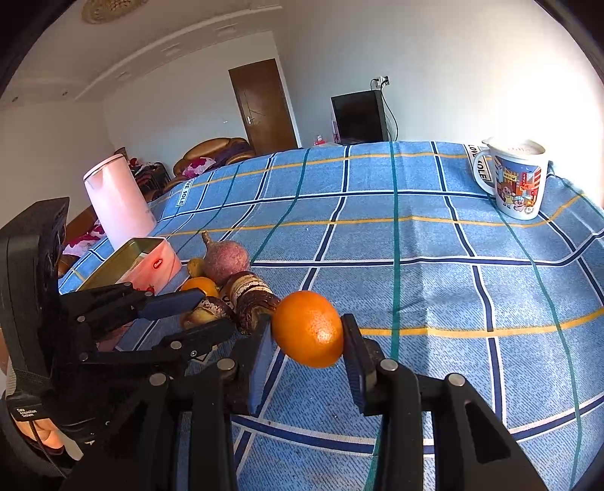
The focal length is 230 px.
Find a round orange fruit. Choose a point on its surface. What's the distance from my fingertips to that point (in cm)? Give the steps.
Where the fingertips would meet: pixel (306, 324), depth ≈ 12.9 cm
Round orange fruit: pixel (307, 324), depth ≈ 10.2 cm
Ahead = object depth - fingertip depth = 10.2 - 12.9 = -2.7 cm
Right of the fingertips ≈ 0.0 cm
Down from the fingertips ≈ -0.8 cm
Straight-line distance = sqrt(ahead^2 + right^2 + down^2) = sqrt((-2.7)^2 + 0.0^2 + (-0.8)^2) = 2.8 cm
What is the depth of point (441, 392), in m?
0.062
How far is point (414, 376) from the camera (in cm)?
6.8
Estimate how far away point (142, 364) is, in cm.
9.1
